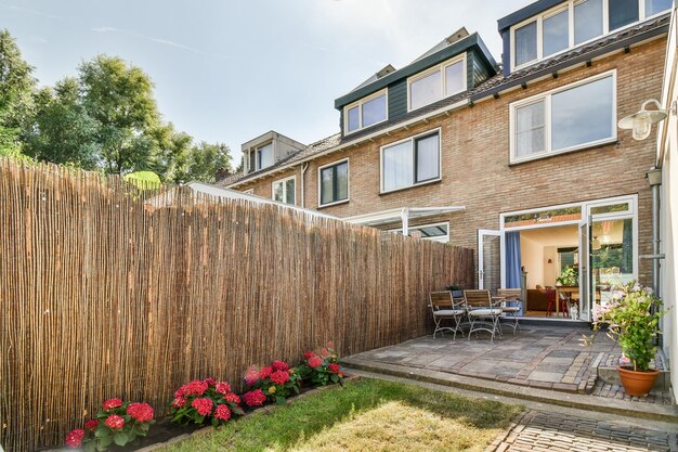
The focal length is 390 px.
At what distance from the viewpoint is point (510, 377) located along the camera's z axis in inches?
174

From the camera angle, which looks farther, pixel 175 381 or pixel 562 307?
pixel 562 307

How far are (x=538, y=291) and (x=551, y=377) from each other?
27.5 feet

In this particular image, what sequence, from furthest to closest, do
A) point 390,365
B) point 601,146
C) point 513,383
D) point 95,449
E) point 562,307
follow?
1. point 562,307
2. point 601,146
3. point 390,365
4. point 513,383
5. point 95,449

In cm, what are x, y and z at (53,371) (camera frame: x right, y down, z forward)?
(-210, 107, 284)

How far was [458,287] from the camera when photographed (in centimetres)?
848

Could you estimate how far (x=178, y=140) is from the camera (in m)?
26.8

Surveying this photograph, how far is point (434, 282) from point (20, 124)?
21.5 metres

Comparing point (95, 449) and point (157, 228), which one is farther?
point (157, 228)

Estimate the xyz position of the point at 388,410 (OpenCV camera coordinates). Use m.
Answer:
(0.48, 1.78, 3.73)

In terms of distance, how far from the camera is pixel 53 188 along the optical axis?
9.52 ft

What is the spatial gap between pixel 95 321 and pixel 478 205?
8572 millimetres

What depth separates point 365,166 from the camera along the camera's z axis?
40.3 feet

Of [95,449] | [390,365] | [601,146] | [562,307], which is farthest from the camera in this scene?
[562,307]

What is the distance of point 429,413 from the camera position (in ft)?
11.9

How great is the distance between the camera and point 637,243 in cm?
716

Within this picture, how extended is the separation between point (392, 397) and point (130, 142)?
21.8 metres

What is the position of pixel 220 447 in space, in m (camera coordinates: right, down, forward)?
(-0.90, 1.68, 2.94)

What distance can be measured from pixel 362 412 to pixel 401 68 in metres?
10.9

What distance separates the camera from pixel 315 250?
5262 mm

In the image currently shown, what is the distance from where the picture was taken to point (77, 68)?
2072 cm

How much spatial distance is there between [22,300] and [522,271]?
36.9 feet

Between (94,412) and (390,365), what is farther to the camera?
(390,365)
